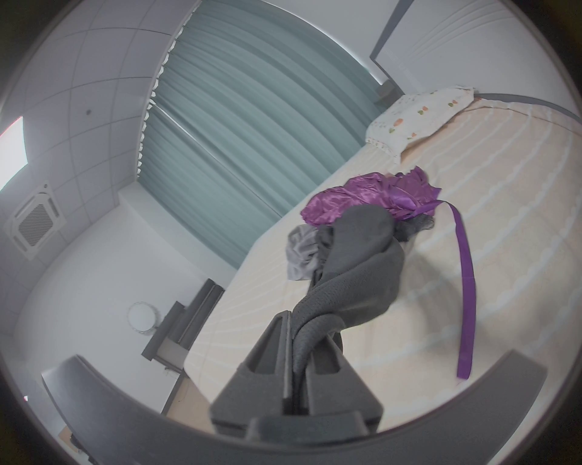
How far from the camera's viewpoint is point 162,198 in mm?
2291

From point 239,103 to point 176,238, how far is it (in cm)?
234.0

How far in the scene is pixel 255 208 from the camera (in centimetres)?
195.8

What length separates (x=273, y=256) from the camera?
2.928 feet

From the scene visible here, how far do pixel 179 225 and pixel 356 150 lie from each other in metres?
2.987

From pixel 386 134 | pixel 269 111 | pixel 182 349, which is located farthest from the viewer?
pixel 182 349

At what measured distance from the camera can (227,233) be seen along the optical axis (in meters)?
2.368

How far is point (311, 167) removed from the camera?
59.01 inches

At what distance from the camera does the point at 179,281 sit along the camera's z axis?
235.3 centimetres

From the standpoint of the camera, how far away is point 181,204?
2260mm

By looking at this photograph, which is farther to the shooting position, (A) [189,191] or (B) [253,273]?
(A) [189,191]

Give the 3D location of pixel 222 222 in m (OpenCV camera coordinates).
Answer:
(-1.029, -0.160, 2.257)

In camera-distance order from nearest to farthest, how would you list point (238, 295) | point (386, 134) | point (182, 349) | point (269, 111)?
point (386, 134)
point (238, 295)
point (269, 111)
point (182, 349)

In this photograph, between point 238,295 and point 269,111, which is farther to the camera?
point 269,111

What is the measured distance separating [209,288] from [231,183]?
1.819 metres

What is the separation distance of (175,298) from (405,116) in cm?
336.0

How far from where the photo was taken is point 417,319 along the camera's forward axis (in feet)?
0.548

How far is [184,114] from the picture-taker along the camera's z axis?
137.0cm

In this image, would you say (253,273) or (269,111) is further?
(269,111)

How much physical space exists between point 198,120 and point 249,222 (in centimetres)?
144.0

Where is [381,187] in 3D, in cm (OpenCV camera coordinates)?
(22.2, -11.1, 34.2)

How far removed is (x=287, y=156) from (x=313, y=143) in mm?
286

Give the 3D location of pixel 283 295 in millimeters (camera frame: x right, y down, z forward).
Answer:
(-22, 211, 504)
